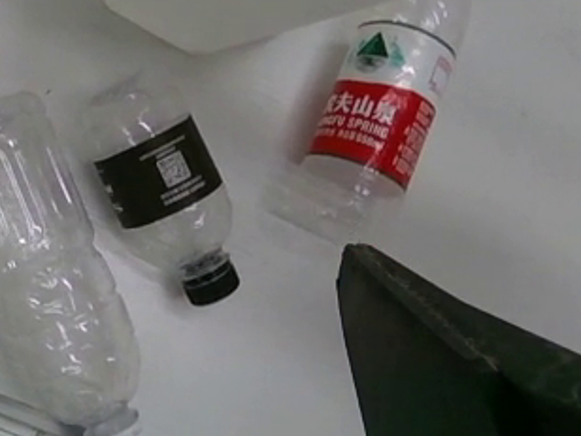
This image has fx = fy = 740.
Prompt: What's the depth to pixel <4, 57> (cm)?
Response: 40.9 centimeters

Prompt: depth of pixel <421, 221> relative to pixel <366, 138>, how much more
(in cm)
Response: 7.9 centimeters

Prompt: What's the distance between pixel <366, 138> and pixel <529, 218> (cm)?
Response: 17.1 centimeters

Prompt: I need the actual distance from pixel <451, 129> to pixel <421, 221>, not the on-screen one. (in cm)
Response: 6.8 centimeters

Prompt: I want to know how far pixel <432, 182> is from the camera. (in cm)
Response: 52.3 centimeters

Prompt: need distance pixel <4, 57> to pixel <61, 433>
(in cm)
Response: 22.3 centimeters

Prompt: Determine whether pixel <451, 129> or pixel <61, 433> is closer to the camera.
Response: Pixel <61, 433>

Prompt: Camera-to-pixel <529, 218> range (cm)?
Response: 55.2 centimeters

